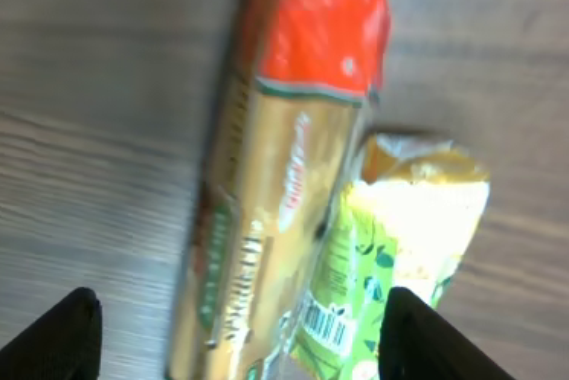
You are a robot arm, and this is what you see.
If arms enter from the left and right edges of the photo and the nearer arm always does the grasp, should the right arm take the pale green soft packet at (408, 212)?
A: yes B: no
-> A
Would cropping away the left half of the photo leave the pale green soft packet at (408, 212) in it?
A: no B: yes
-> B
If this image were a map with north pointing down, which of the black barcode at (327, 327) or the pale green soft packet at (408, 212) would lie further north?
A: the black barcode B: the pale green soft packet
-> A
Working up from the photo's lower edge, would the pale green soft packet at (408, 212) be met later than the black barcode at (327, 327)?
A: yes B: no
-> A
